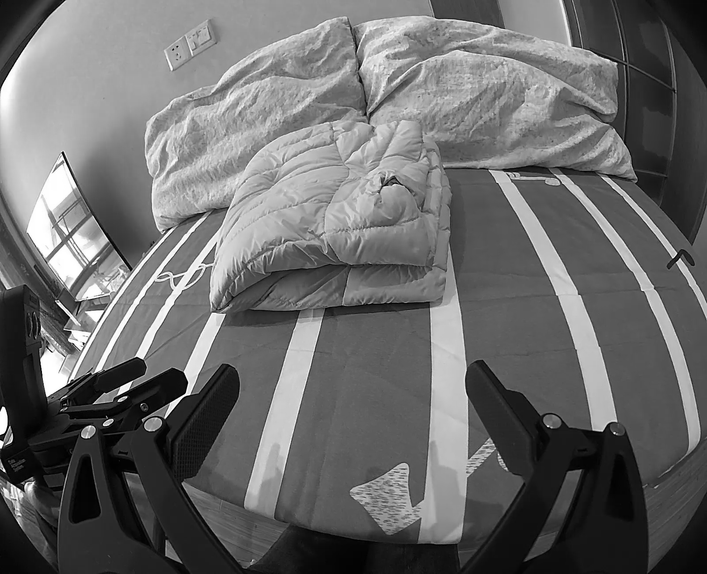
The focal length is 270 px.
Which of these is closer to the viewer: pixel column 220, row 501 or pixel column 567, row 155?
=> That's pixel column 220, row 501.
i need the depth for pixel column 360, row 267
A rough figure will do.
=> I'd estimate 247 mm.
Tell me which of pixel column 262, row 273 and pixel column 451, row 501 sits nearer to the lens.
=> Pixel column 451, row 501 is the nearer one.
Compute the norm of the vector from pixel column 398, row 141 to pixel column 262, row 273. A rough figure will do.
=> Around 231 mm, point to point.
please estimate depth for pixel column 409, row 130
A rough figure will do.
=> About 310 mm from the camera.
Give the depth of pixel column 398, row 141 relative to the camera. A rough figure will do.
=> The depth is 307 mm.
